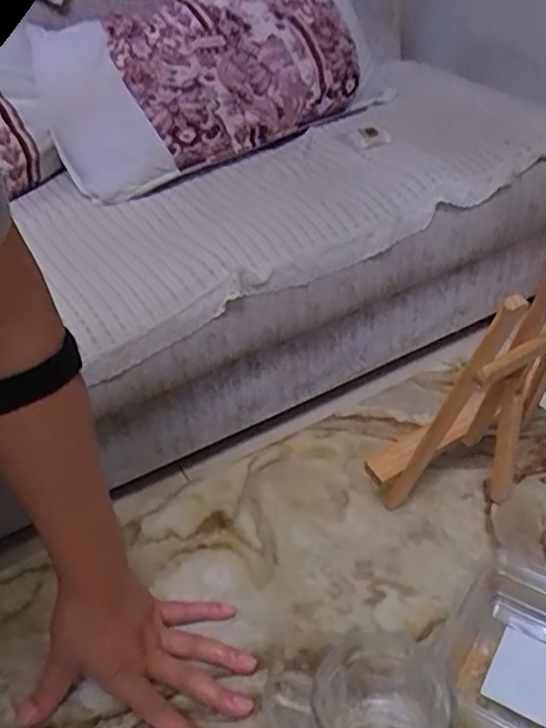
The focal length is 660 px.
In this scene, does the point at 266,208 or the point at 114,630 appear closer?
the point at 114,630

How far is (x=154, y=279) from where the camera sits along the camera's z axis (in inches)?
41.86

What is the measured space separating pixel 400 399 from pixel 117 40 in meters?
0.95

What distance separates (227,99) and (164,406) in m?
0.61

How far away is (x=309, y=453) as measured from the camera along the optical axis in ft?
2.22

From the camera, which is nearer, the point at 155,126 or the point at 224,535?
the point at 224,535

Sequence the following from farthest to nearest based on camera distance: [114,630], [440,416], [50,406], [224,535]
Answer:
[224,535] → [440,416] → [114,630] → [50,406]

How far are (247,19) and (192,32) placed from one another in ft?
0.40

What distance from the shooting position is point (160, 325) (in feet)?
3.39

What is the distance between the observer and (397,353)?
143.2 cm

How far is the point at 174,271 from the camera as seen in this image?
42.12 inches

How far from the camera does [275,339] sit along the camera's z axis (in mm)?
1198

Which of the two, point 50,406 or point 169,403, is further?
point 169,403

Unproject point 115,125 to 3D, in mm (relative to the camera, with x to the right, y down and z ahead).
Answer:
(-297, -450, 1251)

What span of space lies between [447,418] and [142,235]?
812mm

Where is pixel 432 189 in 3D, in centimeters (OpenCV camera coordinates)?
(28.8, -31.5, 119.0)

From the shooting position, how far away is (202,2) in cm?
135.1

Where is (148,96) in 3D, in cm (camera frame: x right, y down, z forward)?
(-22.9, -49.3, 122.4)

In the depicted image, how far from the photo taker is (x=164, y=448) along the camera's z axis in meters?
1.23

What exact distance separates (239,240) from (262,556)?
662 millimetres

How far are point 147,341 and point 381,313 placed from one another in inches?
19.48

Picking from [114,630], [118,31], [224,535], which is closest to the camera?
[114,630]

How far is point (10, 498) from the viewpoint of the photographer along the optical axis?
3.634ft
